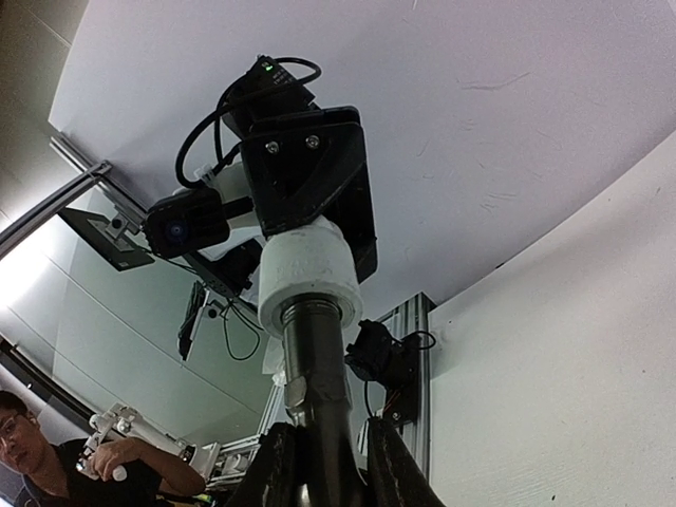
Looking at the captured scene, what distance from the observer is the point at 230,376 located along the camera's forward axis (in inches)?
67.14

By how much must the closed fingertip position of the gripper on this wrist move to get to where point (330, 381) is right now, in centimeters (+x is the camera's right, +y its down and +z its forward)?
(-0.2, -1.4, 0.7)

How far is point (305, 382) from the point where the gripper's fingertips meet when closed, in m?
0.018

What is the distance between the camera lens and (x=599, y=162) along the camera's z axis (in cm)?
50.8

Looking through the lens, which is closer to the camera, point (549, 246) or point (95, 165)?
point (549, 246)

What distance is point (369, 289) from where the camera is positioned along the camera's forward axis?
776mm

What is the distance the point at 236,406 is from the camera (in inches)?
73.32

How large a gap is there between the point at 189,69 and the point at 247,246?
34.3 cm

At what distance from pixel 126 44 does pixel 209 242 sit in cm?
59.7

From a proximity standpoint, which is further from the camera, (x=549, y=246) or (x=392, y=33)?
(x=549, y=246)

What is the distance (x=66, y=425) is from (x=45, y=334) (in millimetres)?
1547

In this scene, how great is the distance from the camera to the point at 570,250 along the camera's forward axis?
1.695ft

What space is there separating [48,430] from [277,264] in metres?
4.117

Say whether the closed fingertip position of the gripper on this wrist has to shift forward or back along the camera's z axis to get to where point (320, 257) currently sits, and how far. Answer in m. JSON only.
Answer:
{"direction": "forward", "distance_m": 0.034}

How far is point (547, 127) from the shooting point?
505 millimetres

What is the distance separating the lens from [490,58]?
1.538 ft

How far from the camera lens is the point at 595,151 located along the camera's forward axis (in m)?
0.501

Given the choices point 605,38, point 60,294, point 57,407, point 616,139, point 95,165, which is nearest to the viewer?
point 605,38

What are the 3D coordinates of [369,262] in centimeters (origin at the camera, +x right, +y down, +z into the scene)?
(2.2, 0.5, 20.9)

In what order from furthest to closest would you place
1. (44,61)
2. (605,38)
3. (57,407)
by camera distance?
(57,407)
(44,61)
(605,38)

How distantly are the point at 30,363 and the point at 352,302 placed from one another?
3.755 meters

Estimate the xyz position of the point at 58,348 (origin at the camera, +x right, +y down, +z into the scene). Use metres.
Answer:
(-1.960, 0.679, 2.062)

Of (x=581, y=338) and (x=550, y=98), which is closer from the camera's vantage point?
(x=581, y=338)

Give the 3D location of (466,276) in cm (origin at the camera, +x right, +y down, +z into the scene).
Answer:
(27.6, 4.5, 70.4)

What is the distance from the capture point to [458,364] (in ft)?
1.877

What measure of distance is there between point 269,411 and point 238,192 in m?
0.909

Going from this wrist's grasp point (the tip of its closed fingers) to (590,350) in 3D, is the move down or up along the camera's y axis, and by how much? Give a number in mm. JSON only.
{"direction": "down", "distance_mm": 75}
